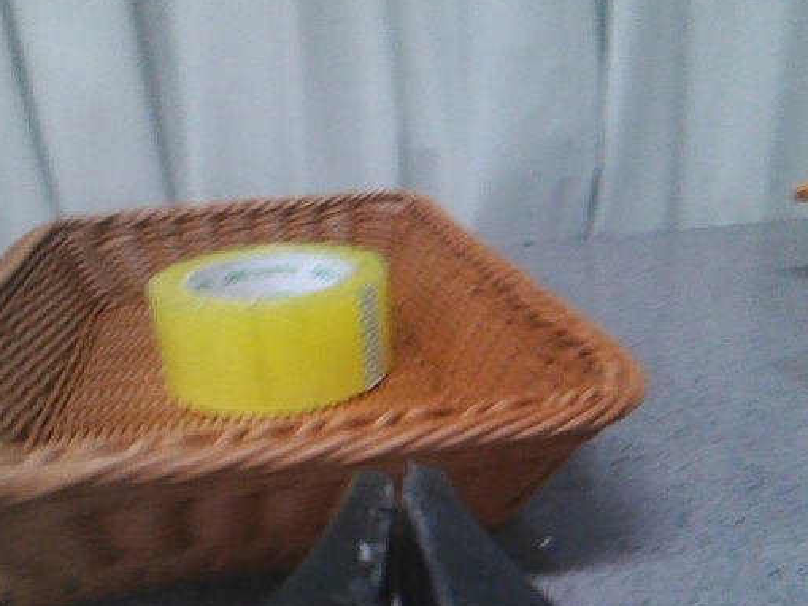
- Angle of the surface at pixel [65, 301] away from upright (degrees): 26
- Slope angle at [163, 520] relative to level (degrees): 62
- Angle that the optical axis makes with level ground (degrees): 19
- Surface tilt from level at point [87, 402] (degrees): 2
